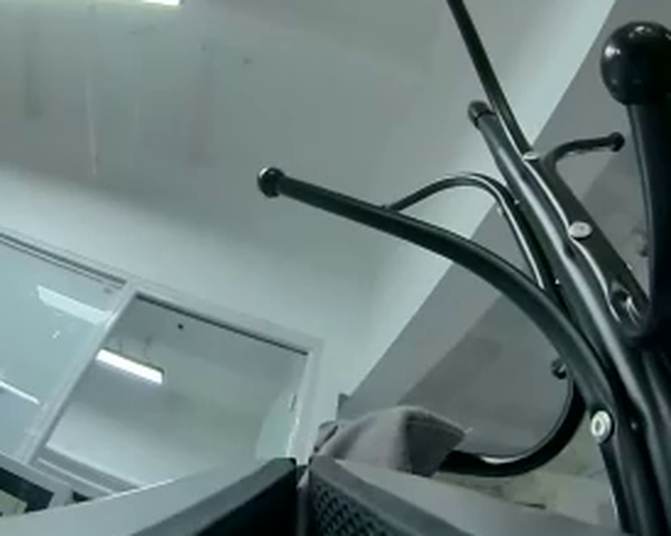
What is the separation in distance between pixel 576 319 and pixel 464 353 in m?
3.110

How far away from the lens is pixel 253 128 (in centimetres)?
227.2

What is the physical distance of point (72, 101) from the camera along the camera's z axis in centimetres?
213.1

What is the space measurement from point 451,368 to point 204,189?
8.205 ft

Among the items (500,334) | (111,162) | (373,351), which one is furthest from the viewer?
(500,334)

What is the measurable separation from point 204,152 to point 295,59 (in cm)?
88.4

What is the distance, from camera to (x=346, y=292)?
79.29 inches

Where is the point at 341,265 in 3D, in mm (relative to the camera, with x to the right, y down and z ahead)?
(37, -14, 2165)

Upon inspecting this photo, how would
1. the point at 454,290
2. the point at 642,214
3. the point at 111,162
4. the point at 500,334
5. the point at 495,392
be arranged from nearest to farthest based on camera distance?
the point at 454,290, the point at 642,214, the point at 111,162, the point at 500,334, the point at 495,392

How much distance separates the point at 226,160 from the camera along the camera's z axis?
241.6 cm

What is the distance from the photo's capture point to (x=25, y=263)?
1465 mm

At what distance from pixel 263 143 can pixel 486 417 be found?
3339 millimetres

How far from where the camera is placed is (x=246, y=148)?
7.708ft

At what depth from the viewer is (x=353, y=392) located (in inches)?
61.05

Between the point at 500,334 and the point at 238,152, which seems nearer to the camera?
the point at 238,152

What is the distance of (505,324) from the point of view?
2.793m

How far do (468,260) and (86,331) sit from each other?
1.662m

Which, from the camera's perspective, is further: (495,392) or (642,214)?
(495,392)

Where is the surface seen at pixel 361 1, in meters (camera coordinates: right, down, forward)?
(0.164, -1.464, 1.794)

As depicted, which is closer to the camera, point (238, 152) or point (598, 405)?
point (598, 405)

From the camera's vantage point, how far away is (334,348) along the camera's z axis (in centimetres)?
172.1

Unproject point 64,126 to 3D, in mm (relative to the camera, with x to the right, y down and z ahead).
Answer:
(-1986, -1080, 2243)

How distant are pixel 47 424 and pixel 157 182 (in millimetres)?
1606
